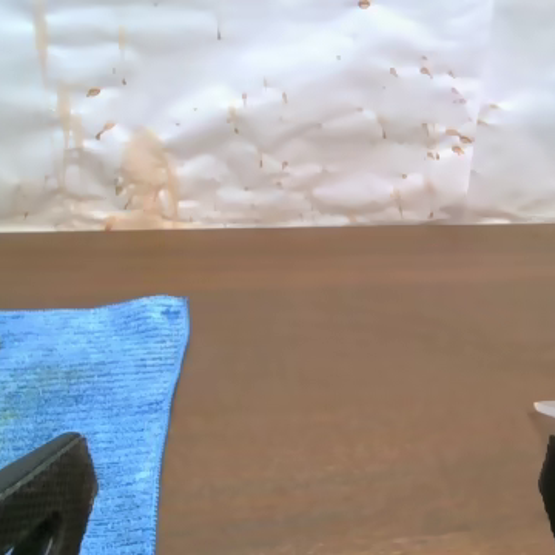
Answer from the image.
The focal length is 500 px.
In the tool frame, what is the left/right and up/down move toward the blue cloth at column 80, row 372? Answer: It's 17.9 centimetres left and 15.0 centimetres down.
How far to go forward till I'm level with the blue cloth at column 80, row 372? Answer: Around 21.5 centimetres forward.
